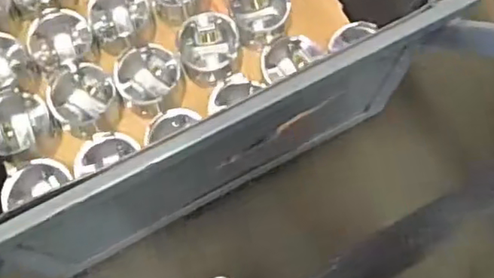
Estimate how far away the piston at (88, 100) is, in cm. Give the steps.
Edge pixels: (83, 62), (83, 137)
True size: about 13.3 cm
Size in pixels = 137 - 62 = 75 px
Focal length: about 590 px
Depth = focal length * true size / size in pixels = 590 * 13.3 / 75 = 104.6 cm
